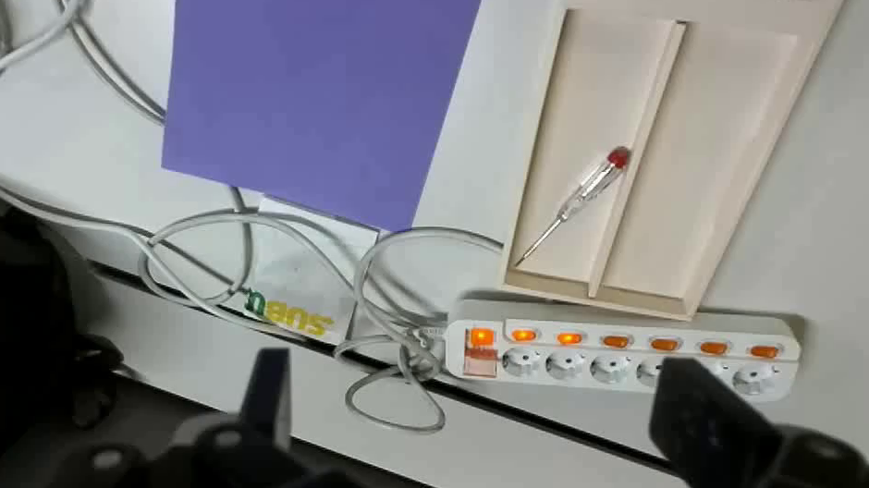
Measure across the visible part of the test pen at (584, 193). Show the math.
True size ≈ 14.1 cm
Opposite edges: (515, 263), (628, 150)
Size in pixels = sqrt((628 - 515)^2 + (263 - 150)^2) = 160 px
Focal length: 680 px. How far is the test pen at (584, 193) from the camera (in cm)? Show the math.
Distance from the camera = focal length * true size / size in pixels = 680 * 14.1 / 160 = 59.9 cm
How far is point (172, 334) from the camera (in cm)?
83.2
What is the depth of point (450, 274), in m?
0.69
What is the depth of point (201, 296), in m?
0.78
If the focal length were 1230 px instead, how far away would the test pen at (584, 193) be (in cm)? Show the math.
Distance from the camera = focal length * true size / size in pixels = 1230 * 14.1 / 160 = 108.4 cm
